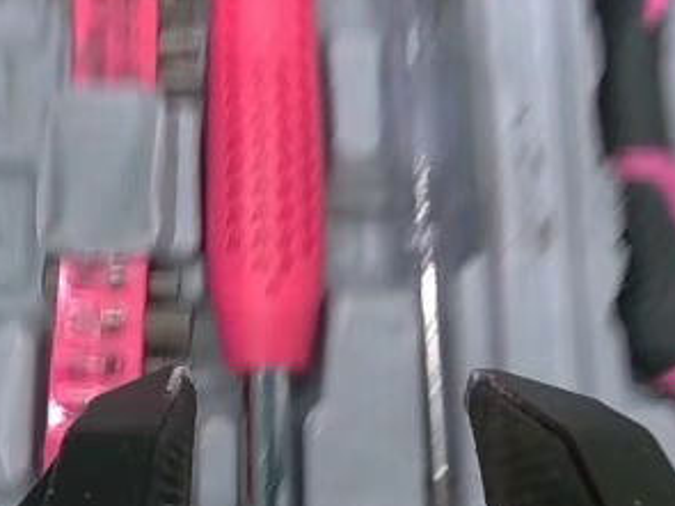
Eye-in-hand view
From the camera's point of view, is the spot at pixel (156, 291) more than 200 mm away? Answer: no
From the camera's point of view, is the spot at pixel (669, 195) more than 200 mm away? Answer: no
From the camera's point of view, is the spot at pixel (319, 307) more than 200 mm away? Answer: no
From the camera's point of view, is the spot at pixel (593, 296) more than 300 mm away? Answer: no
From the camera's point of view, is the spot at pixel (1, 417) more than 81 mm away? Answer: yes
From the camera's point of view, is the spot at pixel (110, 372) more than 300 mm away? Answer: no
